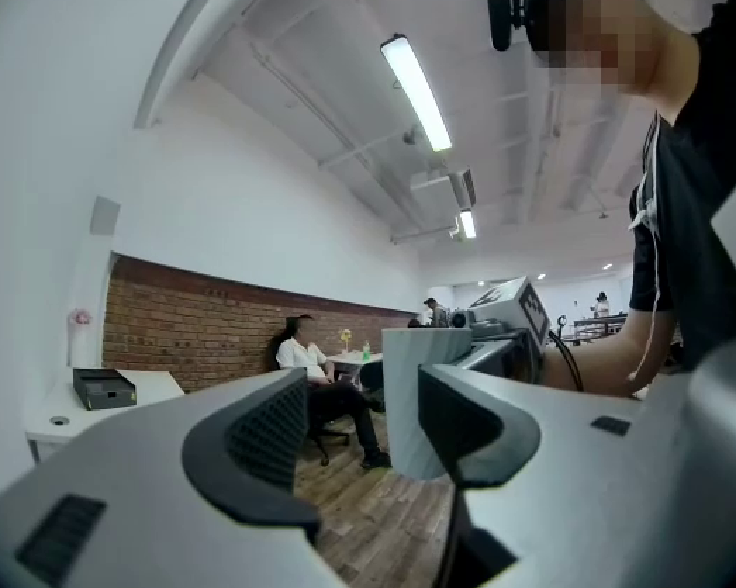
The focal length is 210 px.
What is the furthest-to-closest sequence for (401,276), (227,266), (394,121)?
(401,276) → (394,121) → (227,266)

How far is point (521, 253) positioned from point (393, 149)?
11.843ft

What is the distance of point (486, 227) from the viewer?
438.3cm

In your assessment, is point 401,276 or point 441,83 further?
point 401,276

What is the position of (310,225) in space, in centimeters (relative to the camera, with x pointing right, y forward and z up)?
(-60.9, 211.0, 71.4)

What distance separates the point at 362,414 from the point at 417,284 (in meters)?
3.892

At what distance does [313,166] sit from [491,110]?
7.089 feet

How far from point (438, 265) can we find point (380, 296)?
2.194 meters

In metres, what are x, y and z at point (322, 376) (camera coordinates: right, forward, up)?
(-0.367, 1.702, -0.686)

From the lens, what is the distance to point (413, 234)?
385.5 centimetres

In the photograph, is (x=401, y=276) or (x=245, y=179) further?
(x=401, y=276)

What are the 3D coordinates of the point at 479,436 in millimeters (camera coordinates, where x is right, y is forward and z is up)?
(35, 58, -46)

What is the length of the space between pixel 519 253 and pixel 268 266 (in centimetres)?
479.2

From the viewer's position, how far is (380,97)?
1.527 m

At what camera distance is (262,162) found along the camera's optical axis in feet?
5.125

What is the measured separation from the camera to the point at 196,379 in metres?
1.224

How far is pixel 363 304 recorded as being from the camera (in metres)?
2.969

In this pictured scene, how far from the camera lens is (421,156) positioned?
2.332 metres

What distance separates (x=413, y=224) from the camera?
3.826m

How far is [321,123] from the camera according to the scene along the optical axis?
168.1 centimetres

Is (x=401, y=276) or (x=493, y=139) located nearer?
(x=493, y=139)

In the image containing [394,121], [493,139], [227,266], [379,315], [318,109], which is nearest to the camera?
[227,266]

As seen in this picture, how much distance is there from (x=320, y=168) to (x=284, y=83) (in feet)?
3.476
